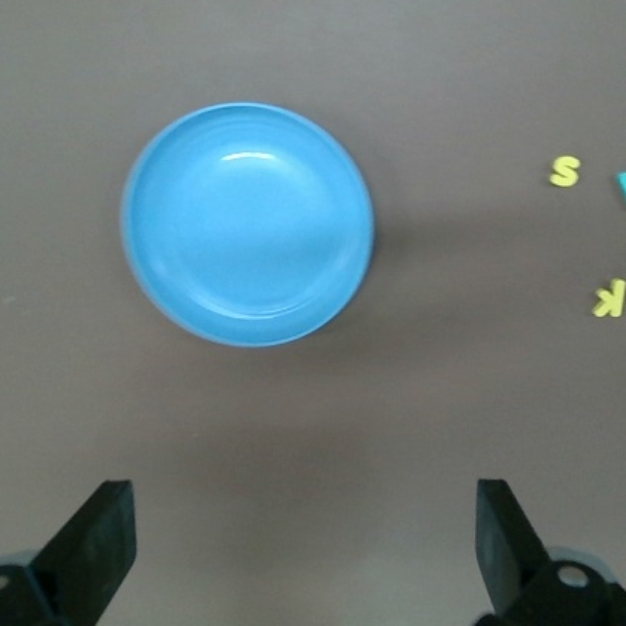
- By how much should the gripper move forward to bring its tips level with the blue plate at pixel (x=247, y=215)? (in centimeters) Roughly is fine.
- Roughly 32 centimeters.
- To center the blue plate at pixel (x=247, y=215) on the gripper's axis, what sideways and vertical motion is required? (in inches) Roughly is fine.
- Move 3 inches to the left and 3 inches up.
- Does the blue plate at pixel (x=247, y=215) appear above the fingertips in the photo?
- Yes.
